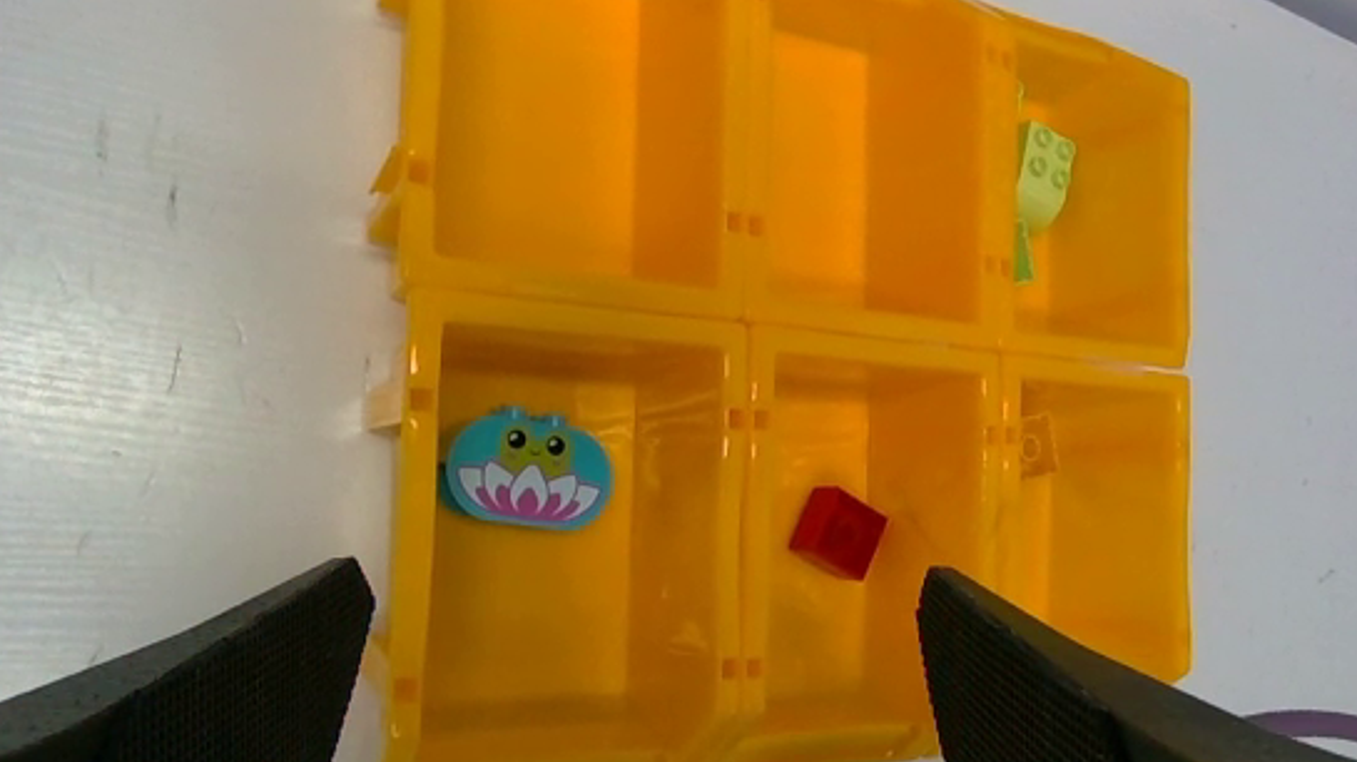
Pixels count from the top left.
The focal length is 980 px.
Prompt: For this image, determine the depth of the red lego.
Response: 425 mm

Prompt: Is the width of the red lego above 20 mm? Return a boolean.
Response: true

